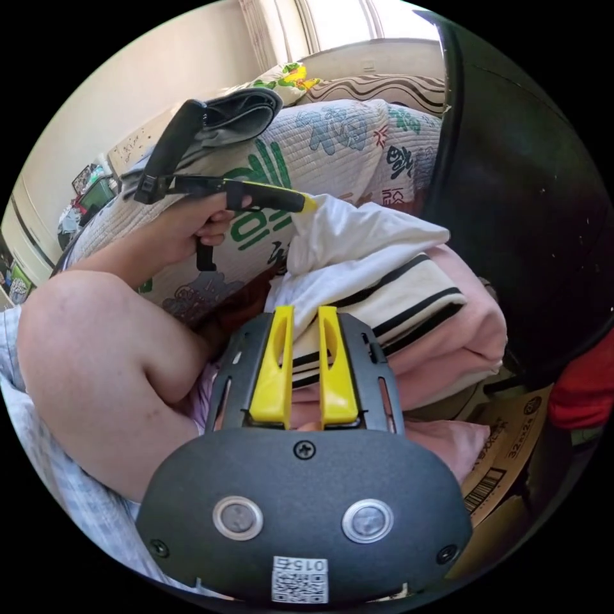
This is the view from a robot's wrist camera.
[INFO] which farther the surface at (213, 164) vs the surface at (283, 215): The surface at (283, 215).
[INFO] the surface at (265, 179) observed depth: 26.2 cm.
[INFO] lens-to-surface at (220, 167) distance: 20.8 cm.
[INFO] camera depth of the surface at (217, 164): 20.2 cm.
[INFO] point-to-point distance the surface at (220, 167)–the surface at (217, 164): 0.7 cm.
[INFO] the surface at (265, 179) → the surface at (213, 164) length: 9.4 cm.
